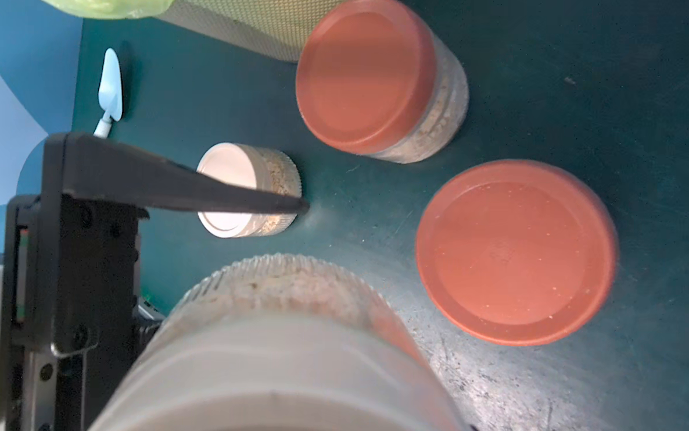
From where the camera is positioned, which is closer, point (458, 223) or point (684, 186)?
point (458, 223)

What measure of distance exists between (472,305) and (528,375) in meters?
0.128

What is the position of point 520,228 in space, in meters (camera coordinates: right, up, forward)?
(0.077, -0.006, 0.199)

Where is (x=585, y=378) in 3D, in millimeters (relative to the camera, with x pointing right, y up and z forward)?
(150, -99, 285)

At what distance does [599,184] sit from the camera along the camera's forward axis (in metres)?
0.282

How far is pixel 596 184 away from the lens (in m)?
0.283

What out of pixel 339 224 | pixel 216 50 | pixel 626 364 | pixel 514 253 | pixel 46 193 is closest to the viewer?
pixel 46 193

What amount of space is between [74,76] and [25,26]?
101 millimetres

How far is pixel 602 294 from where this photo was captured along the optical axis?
18.7 cm

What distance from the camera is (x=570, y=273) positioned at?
0.190 meters

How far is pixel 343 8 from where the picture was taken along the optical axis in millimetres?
238

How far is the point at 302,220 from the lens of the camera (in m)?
0.386

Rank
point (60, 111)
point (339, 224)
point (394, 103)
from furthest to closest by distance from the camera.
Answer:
point (60, 111) → point (339, 224) → point (394, 103)

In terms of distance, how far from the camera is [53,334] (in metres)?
0.104

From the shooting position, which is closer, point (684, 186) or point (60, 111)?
point (684, 186)

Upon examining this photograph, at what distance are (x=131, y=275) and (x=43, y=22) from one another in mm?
685

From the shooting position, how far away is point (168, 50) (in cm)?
47.9

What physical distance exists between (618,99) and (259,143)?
0.286 meters

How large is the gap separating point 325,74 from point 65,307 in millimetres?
190

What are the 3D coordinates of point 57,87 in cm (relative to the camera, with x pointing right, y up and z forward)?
(-51.4, 21.6, 62.1)

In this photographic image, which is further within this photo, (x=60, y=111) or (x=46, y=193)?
(x=60, y=111)

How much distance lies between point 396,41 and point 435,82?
34 millimetres

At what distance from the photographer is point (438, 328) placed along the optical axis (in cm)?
32.7
